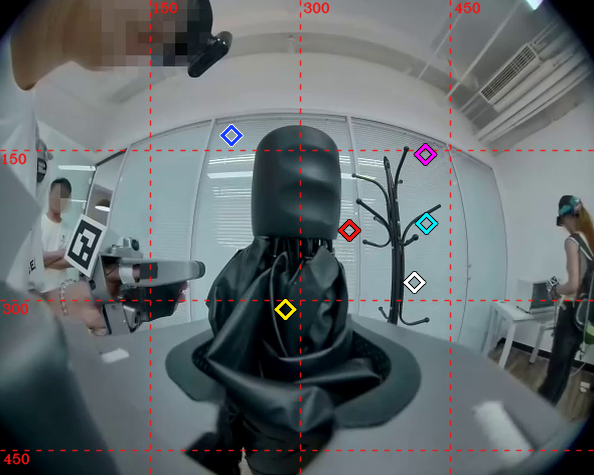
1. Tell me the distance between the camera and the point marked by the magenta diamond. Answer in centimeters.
120.4 centimetres
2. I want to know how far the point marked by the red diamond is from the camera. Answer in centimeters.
112.0 centimetres
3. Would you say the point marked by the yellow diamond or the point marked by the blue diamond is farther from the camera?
the point marked by the blue diamond
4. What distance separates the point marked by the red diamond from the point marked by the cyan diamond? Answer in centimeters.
77.0 centimetres
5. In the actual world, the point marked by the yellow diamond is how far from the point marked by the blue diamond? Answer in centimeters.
166.3 centimetres
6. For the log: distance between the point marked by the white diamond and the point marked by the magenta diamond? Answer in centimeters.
129.7 centimetres
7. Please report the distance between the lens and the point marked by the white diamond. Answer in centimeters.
108.4 centimetres
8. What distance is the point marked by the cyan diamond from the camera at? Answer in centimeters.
113.7 centimetres
